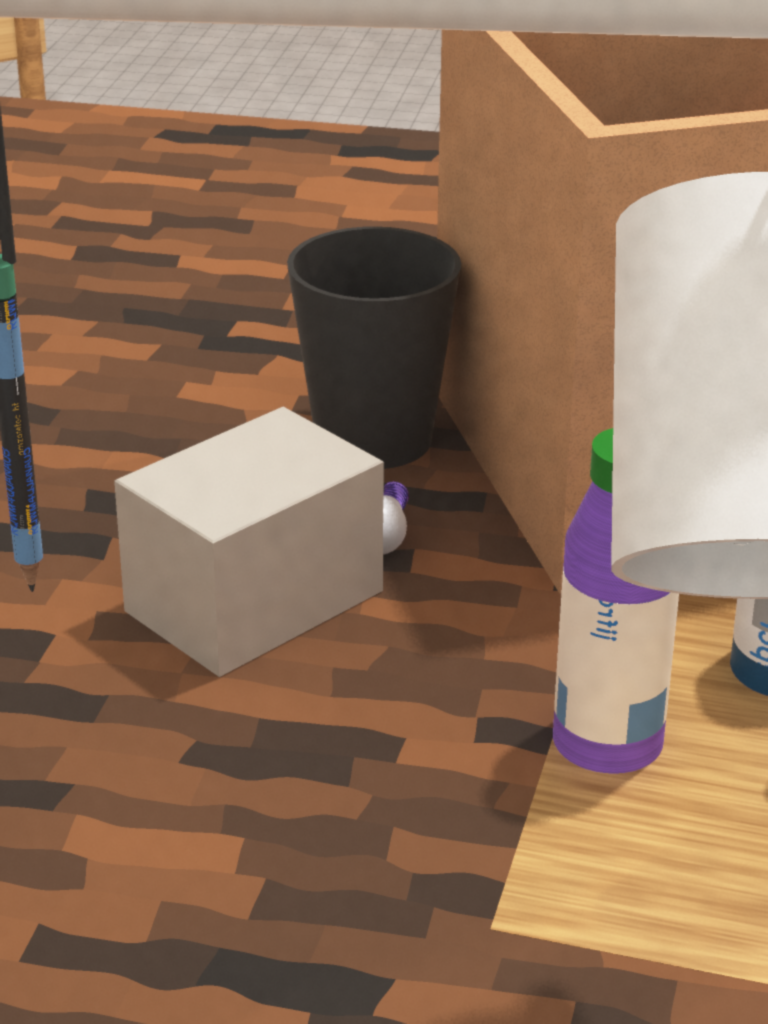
Between point (589, 540) and point (433, 188), how much farther out is the latter? (Unit: cm)
=> 54.8
Which has the lower depth value, the bottle seen at (609, 643) or point (715, 86)?
=> bottle seen at (609, 643)
From the camera, how far is point (335, 625)? (Unit: cm)
=> 89.7
